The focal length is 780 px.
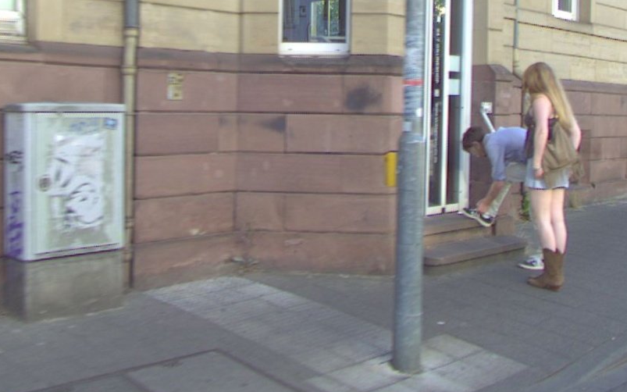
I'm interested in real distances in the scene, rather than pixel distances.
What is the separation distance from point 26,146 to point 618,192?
392 inches

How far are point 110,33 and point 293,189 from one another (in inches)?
77.8

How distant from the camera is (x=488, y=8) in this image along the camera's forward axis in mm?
7657

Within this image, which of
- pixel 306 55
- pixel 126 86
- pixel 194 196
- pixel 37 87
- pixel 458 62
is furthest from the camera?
pixel 458 62

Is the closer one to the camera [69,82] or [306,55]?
[69,82]

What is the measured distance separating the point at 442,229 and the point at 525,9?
14.0ft

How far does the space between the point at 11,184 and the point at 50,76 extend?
0.81m

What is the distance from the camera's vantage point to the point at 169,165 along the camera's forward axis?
5.91 m

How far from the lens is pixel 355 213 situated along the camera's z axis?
258 inches

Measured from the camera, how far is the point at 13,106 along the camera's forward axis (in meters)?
4.75

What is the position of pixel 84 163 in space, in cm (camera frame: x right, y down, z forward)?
(-153, -20, 504)

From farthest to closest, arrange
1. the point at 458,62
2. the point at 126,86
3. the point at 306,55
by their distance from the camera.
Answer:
the point at 458,62
the point at 306,55
the point at 126,86

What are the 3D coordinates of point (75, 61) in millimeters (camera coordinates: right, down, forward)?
(-1706, -920, 5327)

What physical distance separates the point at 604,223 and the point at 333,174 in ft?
15.1

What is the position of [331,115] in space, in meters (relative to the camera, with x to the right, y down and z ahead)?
(0.13, -0.64, 6.45)

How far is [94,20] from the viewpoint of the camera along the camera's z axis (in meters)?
5.49

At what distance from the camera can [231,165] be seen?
20.9 feet

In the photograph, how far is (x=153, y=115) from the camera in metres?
5.76

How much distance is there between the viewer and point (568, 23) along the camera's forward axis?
433 inches

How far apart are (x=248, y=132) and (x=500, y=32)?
2955 mm

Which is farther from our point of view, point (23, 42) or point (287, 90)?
point (287, 90)

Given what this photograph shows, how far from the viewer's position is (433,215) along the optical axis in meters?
7.50

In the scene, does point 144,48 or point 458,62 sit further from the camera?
point 458,62
